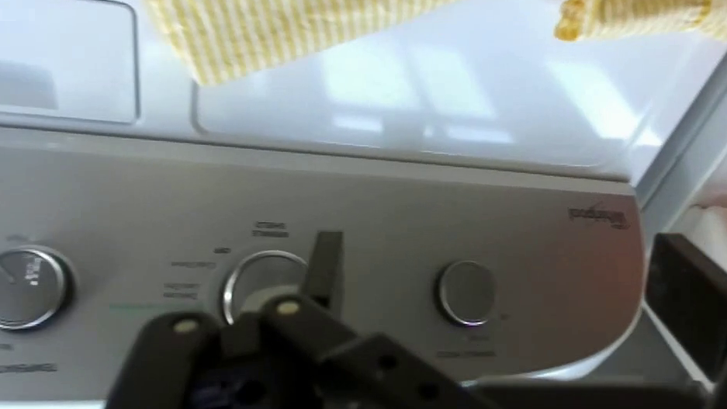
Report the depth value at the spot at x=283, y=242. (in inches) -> Approximately 16.6 inches.
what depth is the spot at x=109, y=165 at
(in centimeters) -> About 40.7 centimeters from the camera.
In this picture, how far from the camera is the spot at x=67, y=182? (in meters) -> About 0.398 meters.
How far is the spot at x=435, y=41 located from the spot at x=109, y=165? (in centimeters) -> 24.8 centimeters
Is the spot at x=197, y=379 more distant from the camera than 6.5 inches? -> No.
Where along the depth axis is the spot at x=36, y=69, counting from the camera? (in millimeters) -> It's roughly 374 millimeters from the lens.
